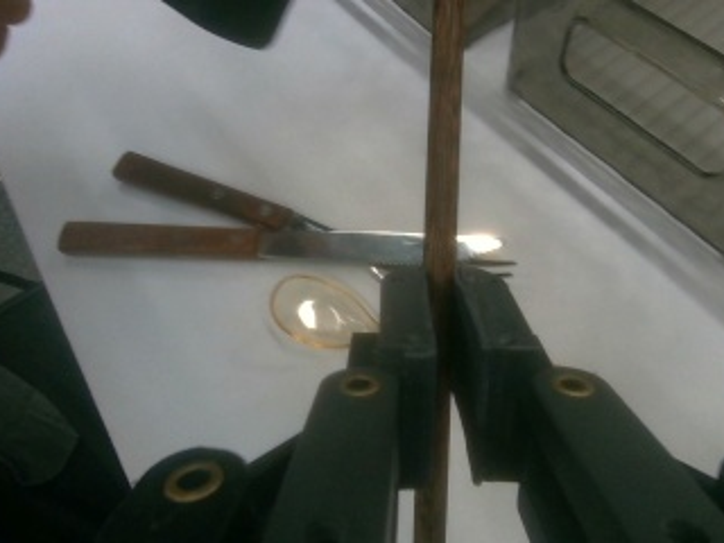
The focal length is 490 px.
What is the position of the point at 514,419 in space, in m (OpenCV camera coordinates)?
(0.023, 0.022, 0.072)

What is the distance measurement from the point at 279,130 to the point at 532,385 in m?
0.227

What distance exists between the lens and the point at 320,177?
246 mm

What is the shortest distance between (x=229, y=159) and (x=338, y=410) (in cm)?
22.0

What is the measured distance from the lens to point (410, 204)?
232mm

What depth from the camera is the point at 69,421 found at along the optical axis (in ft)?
0.927

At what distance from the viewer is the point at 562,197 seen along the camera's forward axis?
0.732ft

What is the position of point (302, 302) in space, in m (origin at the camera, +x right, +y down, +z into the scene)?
(-0.026, 0.013, 0.217)

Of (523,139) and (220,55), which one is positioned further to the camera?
(220,55)

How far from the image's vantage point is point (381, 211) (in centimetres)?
23.3

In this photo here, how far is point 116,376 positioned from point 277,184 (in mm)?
112

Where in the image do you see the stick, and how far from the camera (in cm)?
(442,136), 8.1 cm

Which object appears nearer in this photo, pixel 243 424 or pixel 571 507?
pixel 571 507

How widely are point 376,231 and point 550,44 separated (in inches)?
4.45

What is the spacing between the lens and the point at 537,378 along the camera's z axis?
6.8cm

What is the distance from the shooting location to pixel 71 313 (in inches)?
9.05

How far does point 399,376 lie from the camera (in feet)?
0.229

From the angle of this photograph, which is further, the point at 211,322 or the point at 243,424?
the point at 211,322
